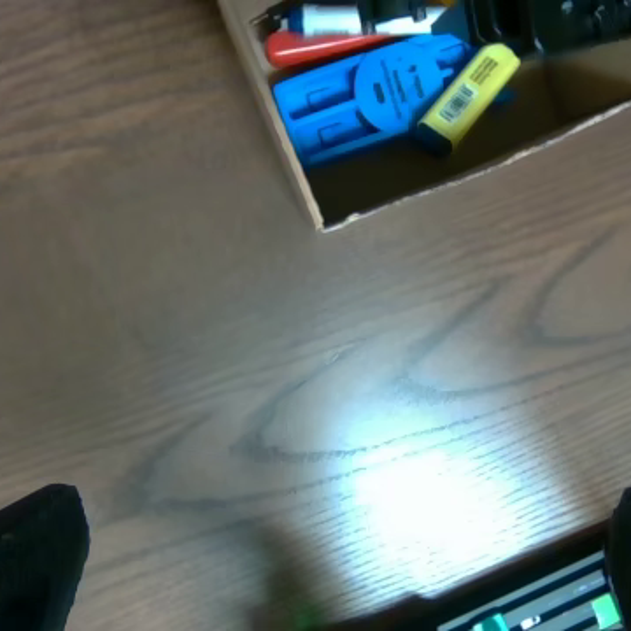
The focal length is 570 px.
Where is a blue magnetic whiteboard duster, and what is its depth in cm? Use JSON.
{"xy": [351, 104], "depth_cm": 34.2}
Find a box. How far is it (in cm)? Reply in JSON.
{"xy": [574, 88], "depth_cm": 35.7}
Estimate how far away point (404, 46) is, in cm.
33.7
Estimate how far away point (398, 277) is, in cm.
38.5
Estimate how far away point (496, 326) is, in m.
0.396
